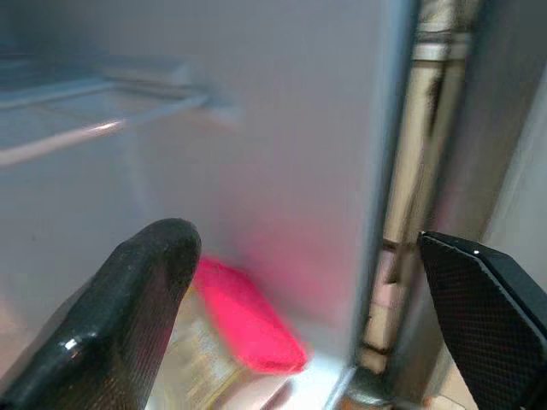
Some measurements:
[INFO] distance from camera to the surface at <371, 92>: 16 centimetres
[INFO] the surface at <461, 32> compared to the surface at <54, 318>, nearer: The surface at <54, 318>
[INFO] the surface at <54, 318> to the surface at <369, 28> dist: 15 centimetres
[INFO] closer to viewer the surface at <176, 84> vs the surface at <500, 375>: The surface at <500, 375>
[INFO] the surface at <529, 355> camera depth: 6 centimetres
